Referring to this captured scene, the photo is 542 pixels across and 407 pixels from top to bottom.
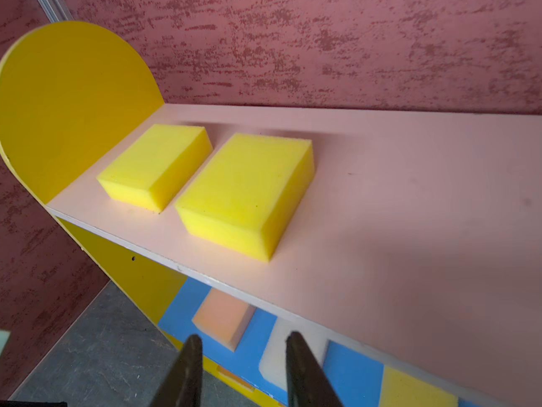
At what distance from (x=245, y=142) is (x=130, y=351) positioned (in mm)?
565

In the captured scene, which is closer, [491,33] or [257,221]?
[257,221]

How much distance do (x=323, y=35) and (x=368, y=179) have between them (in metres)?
0.227

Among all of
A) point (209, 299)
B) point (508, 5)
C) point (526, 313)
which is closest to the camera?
point (526, 313)

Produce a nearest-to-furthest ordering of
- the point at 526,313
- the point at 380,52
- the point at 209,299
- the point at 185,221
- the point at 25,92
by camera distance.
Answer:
the point at 526,313 → the point at 185,221 → the point at 25,92 → the point at 380,52 → the point at 209,299

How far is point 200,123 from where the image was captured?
331mm

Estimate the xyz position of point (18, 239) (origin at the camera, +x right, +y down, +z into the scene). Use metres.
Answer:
(-0.547, 0.073, 0.557)

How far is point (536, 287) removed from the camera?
0.501ft

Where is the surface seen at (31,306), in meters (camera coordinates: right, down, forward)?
(-0.557, 0.224, 0.609)

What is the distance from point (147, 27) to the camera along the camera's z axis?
1.529 ft

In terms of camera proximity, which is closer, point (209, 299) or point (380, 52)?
point (380, 52)

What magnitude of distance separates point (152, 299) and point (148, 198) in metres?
0.275

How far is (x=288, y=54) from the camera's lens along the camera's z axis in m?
0.394

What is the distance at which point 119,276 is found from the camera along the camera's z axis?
0.379m

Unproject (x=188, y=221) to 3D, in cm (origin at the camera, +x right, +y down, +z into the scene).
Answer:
(-6.0, 1.2, 20.0)

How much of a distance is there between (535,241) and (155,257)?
23.2cm

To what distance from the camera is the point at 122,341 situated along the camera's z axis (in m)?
0.604

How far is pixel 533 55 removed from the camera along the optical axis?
0.297 meters

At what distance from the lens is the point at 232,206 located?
18.5cm

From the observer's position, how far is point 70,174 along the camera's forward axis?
29.2 cm

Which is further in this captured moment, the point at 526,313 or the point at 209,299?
the point at 209,299

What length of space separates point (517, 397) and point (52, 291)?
826 mm

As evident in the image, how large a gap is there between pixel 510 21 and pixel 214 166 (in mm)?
306
